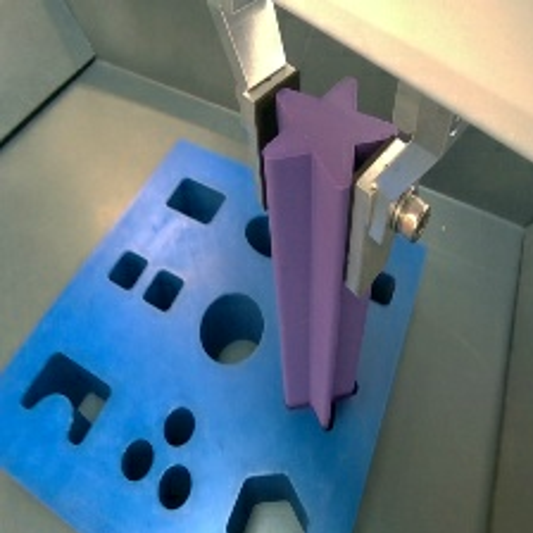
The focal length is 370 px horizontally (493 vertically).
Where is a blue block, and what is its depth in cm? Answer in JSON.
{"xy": [124, 412], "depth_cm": 22.3}
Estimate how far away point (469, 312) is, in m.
0.32
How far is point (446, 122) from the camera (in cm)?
9.3
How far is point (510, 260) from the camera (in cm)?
33.9
